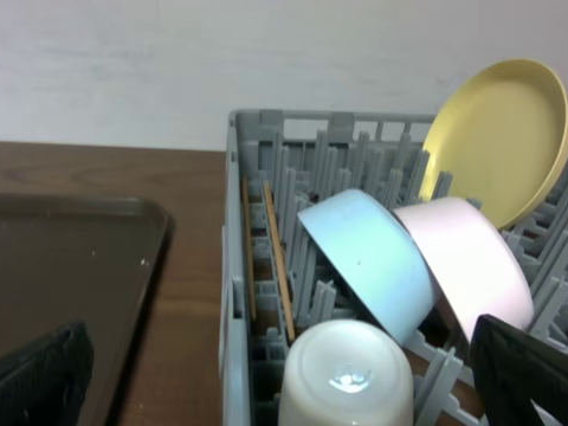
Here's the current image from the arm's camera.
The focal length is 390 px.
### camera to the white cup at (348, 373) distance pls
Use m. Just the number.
0.169

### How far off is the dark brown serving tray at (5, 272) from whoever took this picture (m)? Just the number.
0.337

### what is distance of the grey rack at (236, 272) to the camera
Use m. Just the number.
0.223

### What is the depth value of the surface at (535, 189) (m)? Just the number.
0.331

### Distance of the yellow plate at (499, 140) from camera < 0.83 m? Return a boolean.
true

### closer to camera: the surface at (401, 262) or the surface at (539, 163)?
surface at (401, 262)

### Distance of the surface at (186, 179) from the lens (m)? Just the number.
0.520

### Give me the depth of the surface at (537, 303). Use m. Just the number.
0.276

